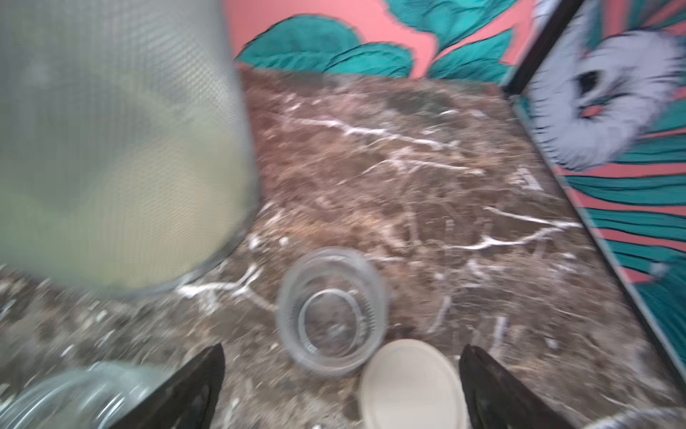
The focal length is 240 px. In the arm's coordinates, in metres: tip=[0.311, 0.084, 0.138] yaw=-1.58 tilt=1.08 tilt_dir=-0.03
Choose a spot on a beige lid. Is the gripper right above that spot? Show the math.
Beige lid: at (412, 386)
Going straight down, the gripper lands at: (333, 381)
Error right in the picture ≈ 0.060 m
Error up in the picture ≈ -0.003 m
Picture right, in the arm's axes = (cos(yaw), sin(yaw)) = (cos(-1.58), sin(-1.58)) = (-0.009, -1.000)
Picture up, in the arm's axes = (-sin(yaw), cos(yaw)) = (1.000, -0.009)
Move = error right * picture right + error up * picture up = 0.060 * (-0.009, -1.000) + (-0.003) * (1.000, -0.009) = (-0.004, -0.060) m
Goal = tip + move = (0.311, 0.084) + (-0.004, -0.060) = (0.307, 0.024) m
Distance to move = sqrt((-0.004)^2 + (-0.060)^2) = 0.060 m
Lined up (within 0.02 m)? 0.060 >= 0.02, so no
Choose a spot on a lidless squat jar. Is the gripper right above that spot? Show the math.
Lidless squat jar: at (330, 312)
Going straight down, the gripper lands at: (333, 381)
Error right in the picture ≈ -0.004 m
Error up in the picture ≈ 0.051 m
Picture right, in the arm's axes = (cos(yaw), sin(yaw)) = (cos(-1.58), sin(-1.58)) = (-0.009, -1.000)
Picture up, in the arm's axes = (-sin(yaw), cos(yaw)) = (1.000, -0.009)
Move = error right * picture right + error up * picture up = -0.004 * (-0.009, -1.000) + 0.051 * (1.000, -0.009) = (0.051, 0.004) m
Goal = tip + move = (0.311, 0.084) + (0.051, 0.004) = (0.362, 0.088) m
Distance to move = sqrt(0.051^2 + 0.004^2) = 0.051 m
Lined up (within 0.02 m)? 0.051 >= 0.02, so no
